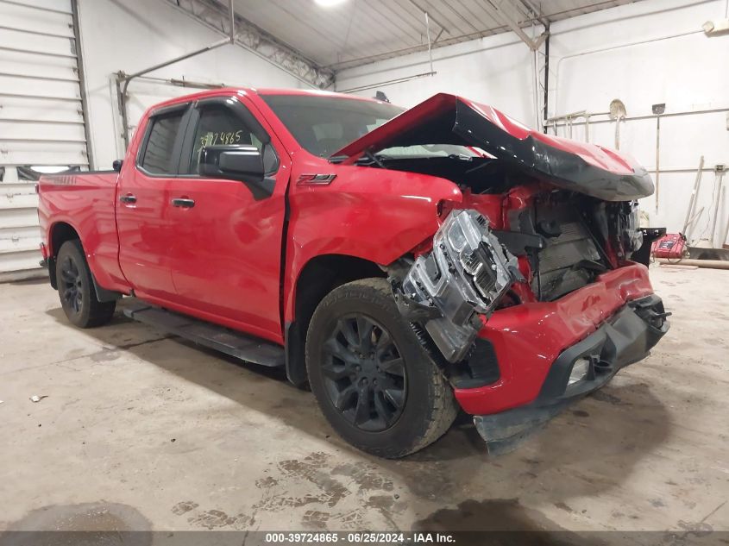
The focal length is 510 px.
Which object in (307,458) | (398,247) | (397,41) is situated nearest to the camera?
(398,247)

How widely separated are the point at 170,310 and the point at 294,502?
7.27ft

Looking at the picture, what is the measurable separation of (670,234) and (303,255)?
7.96m

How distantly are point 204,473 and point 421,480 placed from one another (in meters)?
0.95

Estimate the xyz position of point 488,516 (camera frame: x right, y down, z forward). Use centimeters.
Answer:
(47, 91, 192)

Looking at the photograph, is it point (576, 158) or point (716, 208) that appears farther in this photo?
point (716, 208)

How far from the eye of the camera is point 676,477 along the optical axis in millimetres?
2164

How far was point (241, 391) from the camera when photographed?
3150mm

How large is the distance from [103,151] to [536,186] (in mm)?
9071

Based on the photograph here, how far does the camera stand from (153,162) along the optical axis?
3.45 m

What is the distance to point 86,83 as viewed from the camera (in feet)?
28.9

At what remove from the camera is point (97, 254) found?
13.2ft

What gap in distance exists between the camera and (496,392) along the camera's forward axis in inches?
74.0

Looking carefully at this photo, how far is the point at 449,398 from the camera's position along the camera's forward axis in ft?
6.72

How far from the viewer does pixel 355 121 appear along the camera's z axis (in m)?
3.09

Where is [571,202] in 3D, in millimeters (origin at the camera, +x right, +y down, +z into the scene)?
(1013, -346, 2506)

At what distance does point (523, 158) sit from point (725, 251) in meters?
7.60

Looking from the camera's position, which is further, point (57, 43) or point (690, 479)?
point (57, 43)

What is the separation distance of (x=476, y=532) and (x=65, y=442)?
2.04 m

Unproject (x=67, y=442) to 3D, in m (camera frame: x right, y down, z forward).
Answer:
(-1.49, 0.85, 2.57)

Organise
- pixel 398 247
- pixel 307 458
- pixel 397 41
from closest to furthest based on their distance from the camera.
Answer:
pixel 398 247, pixel 307 458, pixel 397 41

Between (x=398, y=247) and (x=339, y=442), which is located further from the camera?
(x=339, y=442)

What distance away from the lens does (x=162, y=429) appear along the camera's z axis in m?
2.68
